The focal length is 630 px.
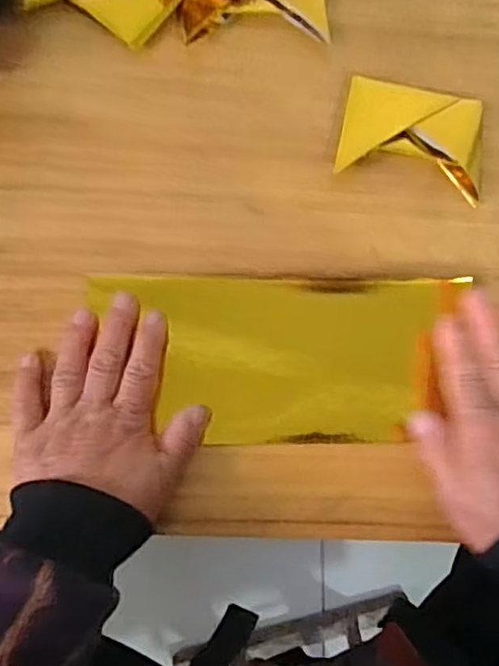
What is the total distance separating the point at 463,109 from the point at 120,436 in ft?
1.036

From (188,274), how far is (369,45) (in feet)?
0.691

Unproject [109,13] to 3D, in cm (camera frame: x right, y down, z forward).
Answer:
(-9.0, -21.3, 46.1)

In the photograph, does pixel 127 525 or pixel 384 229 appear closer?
pixel 127 525

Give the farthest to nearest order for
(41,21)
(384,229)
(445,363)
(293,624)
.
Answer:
1. (293,624)
2. (41,21)
3. (384,229)
4. (445,363)

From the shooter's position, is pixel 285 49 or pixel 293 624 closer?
pixel 285 49

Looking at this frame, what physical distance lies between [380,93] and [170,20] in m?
0.151

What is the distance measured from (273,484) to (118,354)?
0.125 m

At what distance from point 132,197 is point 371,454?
9.06 inches

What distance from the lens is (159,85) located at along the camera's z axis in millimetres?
454

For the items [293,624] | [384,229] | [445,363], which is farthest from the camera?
[293,624]

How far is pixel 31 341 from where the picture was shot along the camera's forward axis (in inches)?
16.92

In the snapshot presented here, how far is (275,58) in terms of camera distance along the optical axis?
454mm

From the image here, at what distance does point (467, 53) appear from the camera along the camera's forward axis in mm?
447

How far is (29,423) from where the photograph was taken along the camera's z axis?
0.399 metres

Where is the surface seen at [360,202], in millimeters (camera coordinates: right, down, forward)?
(76, -88, 427)

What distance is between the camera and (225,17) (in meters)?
0.459

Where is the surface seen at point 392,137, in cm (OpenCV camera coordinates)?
(9.9, -13.4, 43.1)

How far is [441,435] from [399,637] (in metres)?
0.180

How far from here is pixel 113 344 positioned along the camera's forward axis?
409 mm

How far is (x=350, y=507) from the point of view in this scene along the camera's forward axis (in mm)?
390

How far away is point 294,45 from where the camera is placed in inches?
17.91

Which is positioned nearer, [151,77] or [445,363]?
[445,363]
